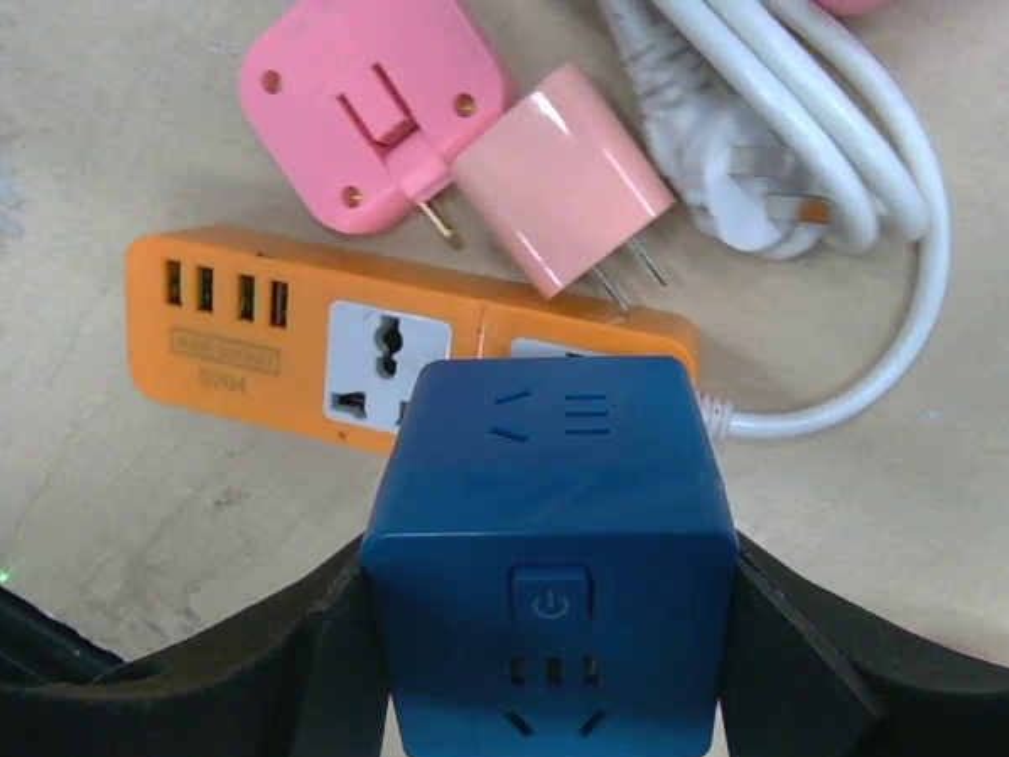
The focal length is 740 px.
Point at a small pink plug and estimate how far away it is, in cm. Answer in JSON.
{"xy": [559, 181], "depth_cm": 17.8}
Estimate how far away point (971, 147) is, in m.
0.18
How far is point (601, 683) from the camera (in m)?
0.12
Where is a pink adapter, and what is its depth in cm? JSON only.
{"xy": [375, 88], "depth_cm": 18.9}
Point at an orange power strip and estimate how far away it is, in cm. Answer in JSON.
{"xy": [291, 329], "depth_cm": 19.7}
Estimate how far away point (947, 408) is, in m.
0.20
